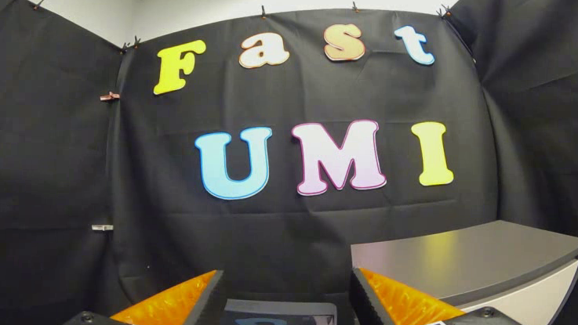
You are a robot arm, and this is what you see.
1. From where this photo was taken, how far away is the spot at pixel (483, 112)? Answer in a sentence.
Looking through the camera, the spot at pixel (483, 112) is about 91.1 cm away.
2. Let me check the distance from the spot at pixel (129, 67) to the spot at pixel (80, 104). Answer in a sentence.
The direct distance between the spot at pixel (129, 67) and the spot at pixel (80, 104) works out to 40.5 cm.
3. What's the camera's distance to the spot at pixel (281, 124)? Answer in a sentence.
The camera is separated from the spot at pixel (281, 124) by 101.3 cm.
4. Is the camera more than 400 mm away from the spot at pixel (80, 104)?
yes
